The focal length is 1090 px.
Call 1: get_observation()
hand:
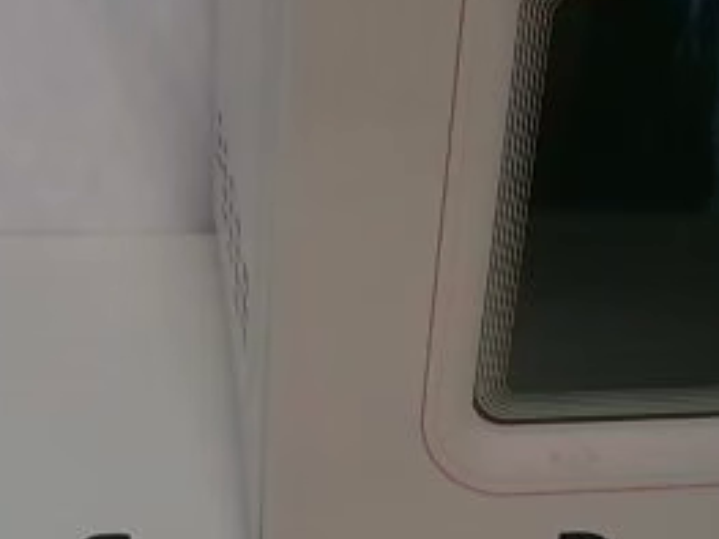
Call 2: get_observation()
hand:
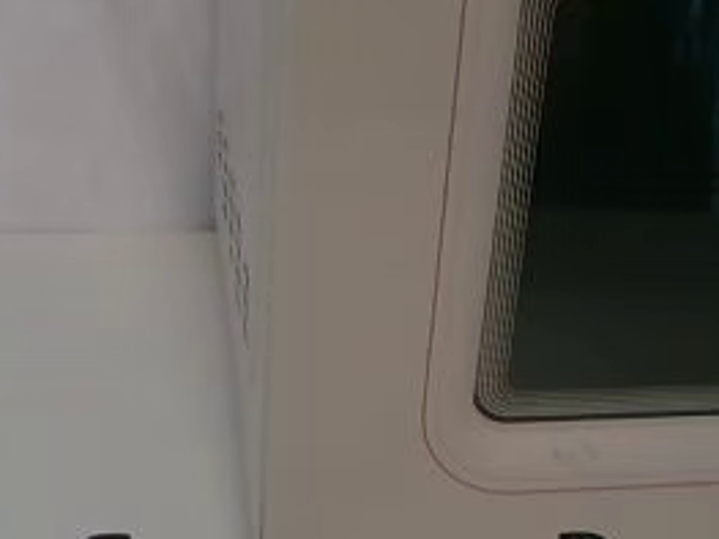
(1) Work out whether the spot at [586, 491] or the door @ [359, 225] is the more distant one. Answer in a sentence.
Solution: Between the spot at [586, 491] and the door @ [359, 225], the object deeper in the scene is the spot at [586, 491].
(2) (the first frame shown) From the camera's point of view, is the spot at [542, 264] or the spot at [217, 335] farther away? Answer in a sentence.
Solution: Of the two, the spot at [217, 335] and the spot at [542, 264], the farther is the spot at [217, 335].
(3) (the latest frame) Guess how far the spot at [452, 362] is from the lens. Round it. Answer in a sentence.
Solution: The photo places the spot at [452, 362] at a depth of 29 centimetres.
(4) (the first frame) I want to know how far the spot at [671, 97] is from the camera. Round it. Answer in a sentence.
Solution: The distance between the lens and the spot at [671, 97] is 27 centimetres.
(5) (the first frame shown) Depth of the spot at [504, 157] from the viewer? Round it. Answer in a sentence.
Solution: The depth at the spot at [504, 157] is 26 centimetres.
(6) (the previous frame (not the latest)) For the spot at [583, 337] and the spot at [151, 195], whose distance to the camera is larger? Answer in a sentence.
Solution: Comparing the spot at [583, 337] with the spot at [151, 195], the object at greater depth is the spot at [151, 195].
